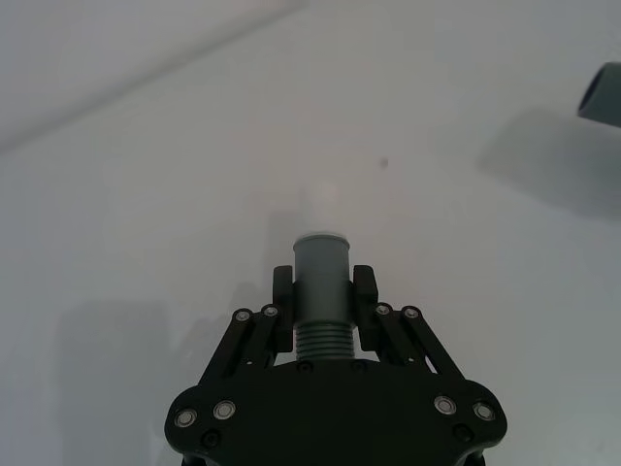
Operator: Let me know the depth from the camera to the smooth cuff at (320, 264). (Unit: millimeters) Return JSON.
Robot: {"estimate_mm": 166}
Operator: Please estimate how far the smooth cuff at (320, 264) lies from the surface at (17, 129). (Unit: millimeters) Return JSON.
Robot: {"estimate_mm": 280}
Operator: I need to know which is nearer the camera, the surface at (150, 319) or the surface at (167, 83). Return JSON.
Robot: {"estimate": "surface at (150, 319)"}
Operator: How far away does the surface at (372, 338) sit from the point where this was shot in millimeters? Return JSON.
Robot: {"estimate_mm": 147}
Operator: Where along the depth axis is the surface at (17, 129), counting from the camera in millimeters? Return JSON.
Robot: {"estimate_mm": 293}
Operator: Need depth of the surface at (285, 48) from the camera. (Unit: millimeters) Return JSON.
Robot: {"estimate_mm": 337}
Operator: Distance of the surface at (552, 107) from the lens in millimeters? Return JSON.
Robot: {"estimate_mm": 275}
